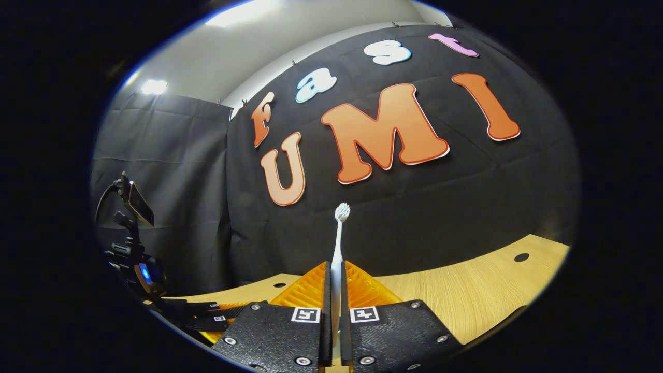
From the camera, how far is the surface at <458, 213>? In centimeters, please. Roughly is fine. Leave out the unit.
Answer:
36
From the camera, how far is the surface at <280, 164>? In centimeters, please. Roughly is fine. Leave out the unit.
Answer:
75
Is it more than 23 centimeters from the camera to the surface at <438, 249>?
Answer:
yes
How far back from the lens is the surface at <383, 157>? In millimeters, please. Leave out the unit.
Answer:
481
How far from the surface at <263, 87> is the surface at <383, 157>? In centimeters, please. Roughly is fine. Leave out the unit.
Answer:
110
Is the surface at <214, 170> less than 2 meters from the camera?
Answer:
yes
